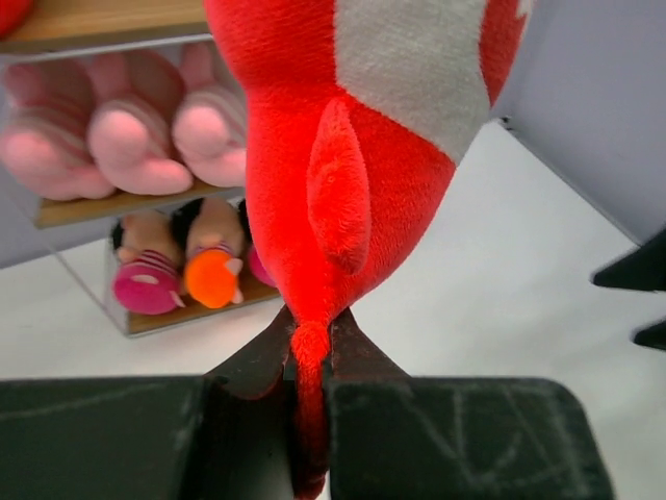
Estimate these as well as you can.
Between the shark located at <343, 157> and the point at <526, 322>, the object deeper in the scene is the point at <526, 322>.
From the lens, the point at <463, 52> is about 4.2 inches away.
The point at <50, 83> is at a depth of 14.9 inches.
In the depth comparison of the point at <285, 484> and the point at <235, 322>, the closer one is the point at <285, 484>.
The straight-line distance between the shark located at <343, 157> and the point at <50, 83> is 16.1 inches.
